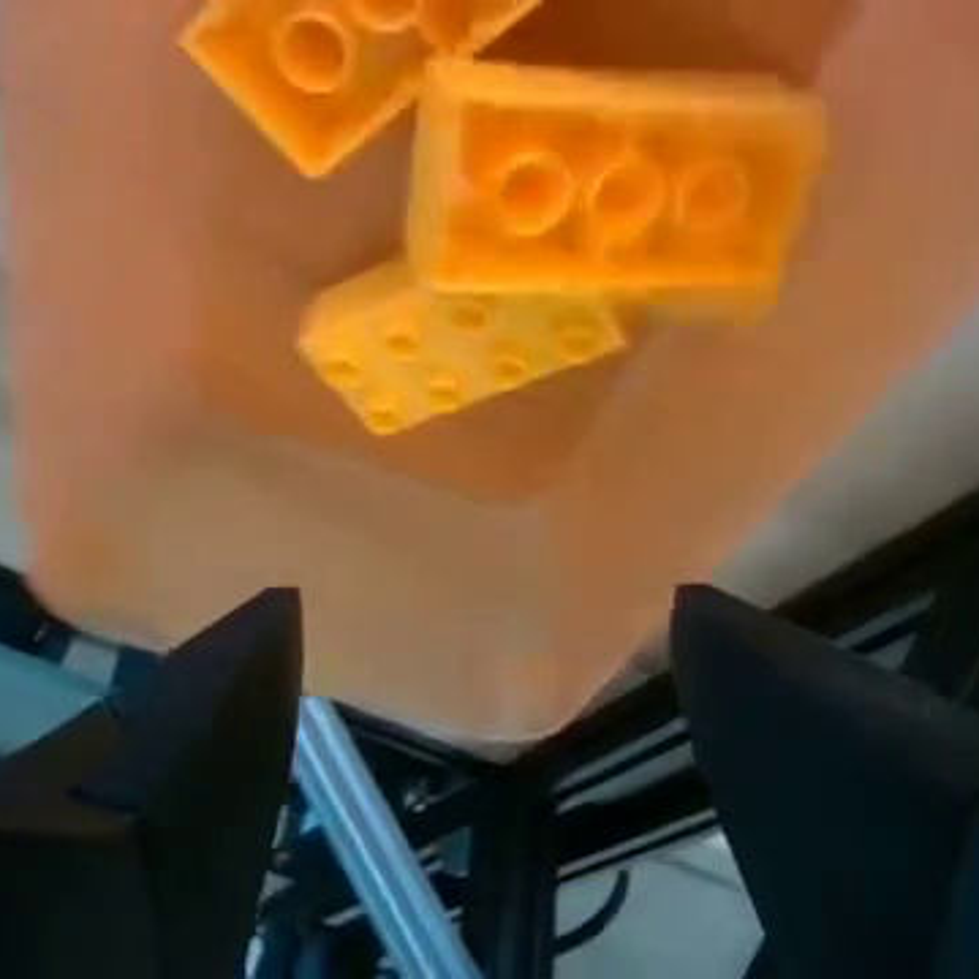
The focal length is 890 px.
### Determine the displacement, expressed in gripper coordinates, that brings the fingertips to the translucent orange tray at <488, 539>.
right by 0.6 centimetres, down by 4.1 centimetres and forward by 12.0 centimetres

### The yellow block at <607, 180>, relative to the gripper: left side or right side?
right

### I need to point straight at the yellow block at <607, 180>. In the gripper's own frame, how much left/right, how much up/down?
right by 2.0 centimetres and up by 5.1 centimetres

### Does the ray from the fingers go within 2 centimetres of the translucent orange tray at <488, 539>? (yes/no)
no

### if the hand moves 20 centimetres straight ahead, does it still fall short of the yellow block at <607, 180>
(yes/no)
no

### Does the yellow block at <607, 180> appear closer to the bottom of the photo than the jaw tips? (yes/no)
no

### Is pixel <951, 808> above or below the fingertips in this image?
below

